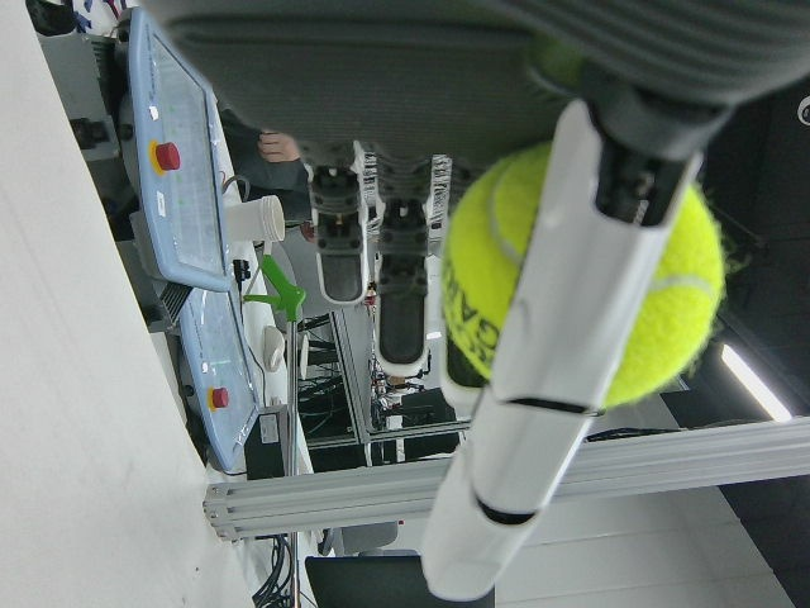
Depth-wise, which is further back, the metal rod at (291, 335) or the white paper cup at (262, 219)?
metal rod

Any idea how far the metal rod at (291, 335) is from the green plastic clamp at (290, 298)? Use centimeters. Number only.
7.7

